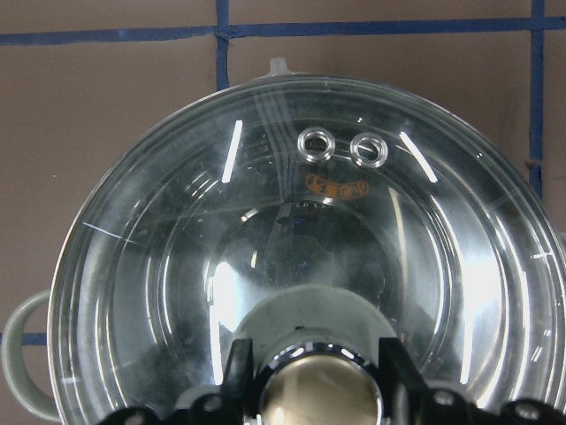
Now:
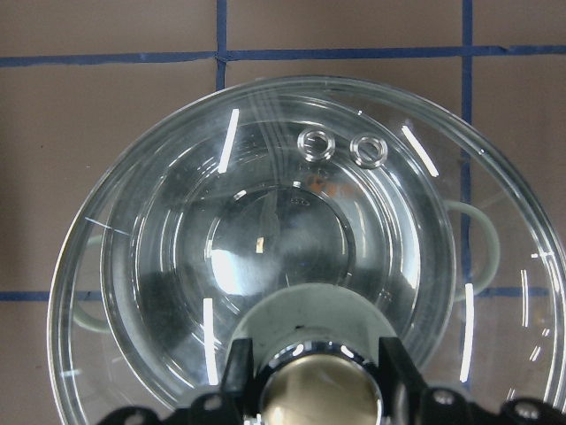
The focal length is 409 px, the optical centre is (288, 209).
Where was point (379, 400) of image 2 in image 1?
moved
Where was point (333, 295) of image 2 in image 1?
moved
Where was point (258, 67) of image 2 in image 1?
[270, 46]
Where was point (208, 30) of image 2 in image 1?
out of view
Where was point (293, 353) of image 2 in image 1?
moved
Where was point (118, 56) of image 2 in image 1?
[91, 33]
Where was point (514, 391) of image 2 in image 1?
out of view
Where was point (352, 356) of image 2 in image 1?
moved
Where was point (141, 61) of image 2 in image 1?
[119, 40]
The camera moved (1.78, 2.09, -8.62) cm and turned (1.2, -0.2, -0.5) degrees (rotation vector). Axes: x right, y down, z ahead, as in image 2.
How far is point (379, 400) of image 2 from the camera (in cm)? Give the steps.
In image 1: it moved, so can't triangulate
Estimated depth ≈ 13.6 cm
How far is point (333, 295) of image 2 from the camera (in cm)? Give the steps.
In image 1: it moved, so can't triangulate
Estimated depth ≈ 16.9 cm
